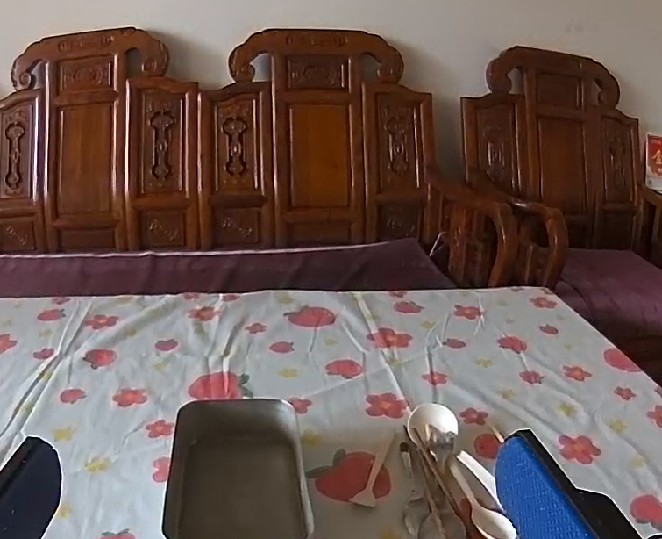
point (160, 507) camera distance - 1.5 ft
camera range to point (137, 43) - 4.7 ft
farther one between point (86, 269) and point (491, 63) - point (491, 63)
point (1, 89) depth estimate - 4.8 ft
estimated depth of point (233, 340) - 2.6 ft
